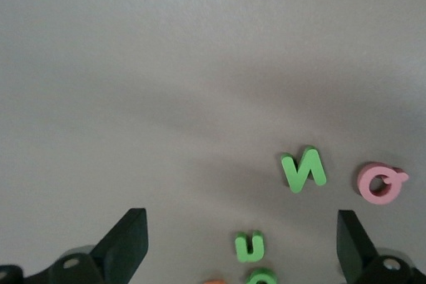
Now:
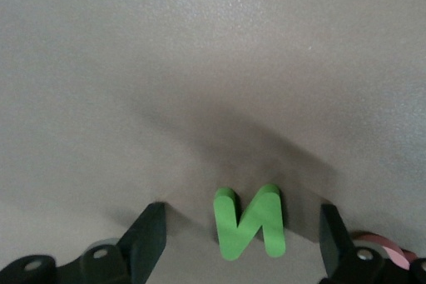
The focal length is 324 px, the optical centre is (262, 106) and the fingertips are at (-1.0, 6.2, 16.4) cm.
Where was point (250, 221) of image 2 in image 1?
[304, 168]
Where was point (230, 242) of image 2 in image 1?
[295, 182]
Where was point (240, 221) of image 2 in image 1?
[298, 169]
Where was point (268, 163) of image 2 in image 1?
[306, 134]
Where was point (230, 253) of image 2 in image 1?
[296, 188]
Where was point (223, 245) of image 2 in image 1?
[291, 184]
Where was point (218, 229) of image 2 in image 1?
[286, 176]
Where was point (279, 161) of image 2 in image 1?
[312, 132]
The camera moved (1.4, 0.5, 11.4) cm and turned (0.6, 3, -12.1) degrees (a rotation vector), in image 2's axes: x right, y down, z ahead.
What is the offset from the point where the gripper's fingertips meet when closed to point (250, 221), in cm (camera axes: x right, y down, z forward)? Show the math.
In image 1: (304, 168)
Lens distortion: small
Corrected for the turn = (304, 168) rotated by (-0.6, -3, 12.1) degrees = (273, 177)
Shift in y = 177 - 221 = -44 px
Pixels from centre = 177 - 106 = 71 px
Depth = (focal length * move down - pixels from centre * move ahead) / shift = (324 * 0.5 - 71 * 11.4) / (-44) = (162 - 809.4) / (-44) = -647.4 / (-44) = 14.7 cm
Right of the camera = (x - centre x) * depth / focal length = (250 - 262) * 14.7 / 324 = -0.5 cm
Down from the camera = (y - centre y) * depth / focal length = (221 - 106) * 14.7 / 324 = 5.2 cm
Offset = (right, down, depth) - fingertips = (-0.5, 5.2, 14.7) - (-1.0, 6.2, 16.4) = (0.5, -1.0, -1.7) cm
Between the fingers? maybe
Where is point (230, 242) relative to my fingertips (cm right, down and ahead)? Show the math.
In image 1: (295, 182)
Lens distortion: small
Corrected for the turn = (295, 182) rotated by (-0.6, -3, 12.1) degrees = (261, 189)
Shift in y = 189 - 242 = -53 px
Pixels from centre = 189 - 106 = 83 px
Depth = (focal length * move down - pixels from centre * move ahead) / shift = (324 * 0.5 - 83 * 11.4) / (-53) = (162 - 946.2) / (-53) = -784.2 / (-53) = 14.8 cm
Right of the camera = (x - centre x) * depth / focal length = (230 - 262) * 14.8 / 324 = -1.5 cm
Down from the camera = (y - centre y) * depth / focal length = (242 - 106) * 14.8 / 324 = 6.2 cm
Offset = (right, down, depth) - fingertips = (-1.5, 6.2, 14.8) - (-1.0, 6.2, 16.4) = (-0.5, 0.0, -1.6) cm
Between the fingers? yes
